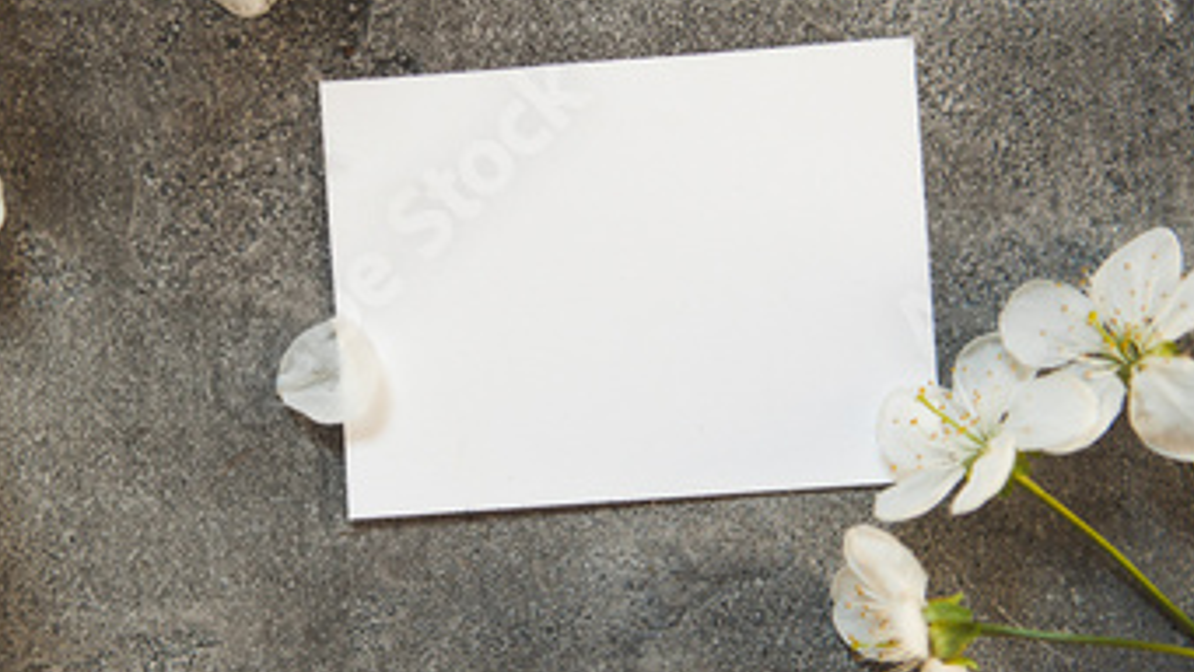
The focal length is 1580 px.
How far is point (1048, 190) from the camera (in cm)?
21.7
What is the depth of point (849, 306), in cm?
21.6
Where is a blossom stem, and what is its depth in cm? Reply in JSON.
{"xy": [1132, 645], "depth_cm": 20.7}
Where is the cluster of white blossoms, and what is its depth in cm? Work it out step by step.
Position in the image: (1024, 418)
Edges: (856, 649), (1178, 243)
Apparent size = sqrt((1178 - 856)**2 + (649 - 243)**2) = 518 px
Real size ~ 6.8 cm
Depth = focal length * real size / apparent size = 1580 * 6.8 / 518 = 20.7 cm
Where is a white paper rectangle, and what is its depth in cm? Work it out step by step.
Position in the image: (632, 278)
Edges: (344, 313), (926, 236)
Apparent size = sqrt((926 - 344)**2 + (313 - 236)**2) = 587 px
Real size ~ 8.0 cm
Depth = focal length * real size / apparent size = 1580 * 8.0 / 587 = 21.5 cm
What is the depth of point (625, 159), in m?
0.216
